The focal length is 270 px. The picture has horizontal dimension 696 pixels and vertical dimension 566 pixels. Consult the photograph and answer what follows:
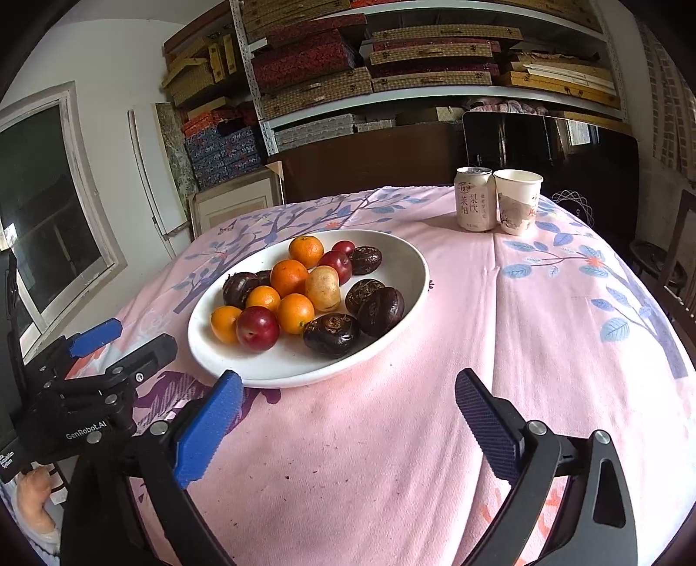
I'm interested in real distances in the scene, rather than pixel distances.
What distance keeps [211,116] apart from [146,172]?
50.0 centimetres

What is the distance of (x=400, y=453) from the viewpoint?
0.474 ft

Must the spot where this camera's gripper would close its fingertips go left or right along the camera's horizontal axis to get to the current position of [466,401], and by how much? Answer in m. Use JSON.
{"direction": "right", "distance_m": 0.044}

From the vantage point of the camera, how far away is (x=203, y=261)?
0.490 m

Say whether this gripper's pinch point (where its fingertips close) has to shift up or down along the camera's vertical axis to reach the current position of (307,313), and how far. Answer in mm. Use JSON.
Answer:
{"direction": "up", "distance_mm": 22}

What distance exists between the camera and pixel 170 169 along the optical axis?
3.903 ft

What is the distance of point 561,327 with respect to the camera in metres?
0.177

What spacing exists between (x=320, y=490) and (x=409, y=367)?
0.113 m

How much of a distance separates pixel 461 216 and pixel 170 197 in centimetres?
157.0

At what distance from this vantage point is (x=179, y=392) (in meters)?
0.219

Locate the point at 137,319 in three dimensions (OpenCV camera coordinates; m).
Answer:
(-0.362, 0.039, 0.351)

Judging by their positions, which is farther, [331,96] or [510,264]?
[331,96]

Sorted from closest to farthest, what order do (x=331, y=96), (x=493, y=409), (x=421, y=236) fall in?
(x=493, y=409)
(x=421, y=236)
(x=331, y=96)

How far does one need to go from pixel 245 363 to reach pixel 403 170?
1.083 meters

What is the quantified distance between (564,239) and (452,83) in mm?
984

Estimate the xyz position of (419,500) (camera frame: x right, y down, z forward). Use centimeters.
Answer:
(3.9, 11.4, 11.4)

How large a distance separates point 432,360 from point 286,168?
125.3 centimetres

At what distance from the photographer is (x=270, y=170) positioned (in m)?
1.156

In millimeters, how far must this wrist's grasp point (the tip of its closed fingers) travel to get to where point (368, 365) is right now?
82

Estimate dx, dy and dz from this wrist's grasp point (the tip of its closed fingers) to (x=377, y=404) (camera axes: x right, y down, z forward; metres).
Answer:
(0.019, 0.040, 0.050)

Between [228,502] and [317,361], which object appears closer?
[228,502]

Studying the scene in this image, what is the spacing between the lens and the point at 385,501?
119mm

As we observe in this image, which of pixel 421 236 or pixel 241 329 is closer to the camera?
pixel 241 329

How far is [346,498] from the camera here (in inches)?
4.96

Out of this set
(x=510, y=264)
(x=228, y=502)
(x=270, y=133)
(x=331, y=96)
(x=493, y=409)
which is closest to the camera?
(x=493, y=409)

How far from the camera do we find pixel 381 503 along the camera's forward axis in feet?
0.389

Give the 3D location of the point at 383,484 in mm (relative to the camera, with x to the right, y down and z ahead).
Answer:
(20, 110, 129)
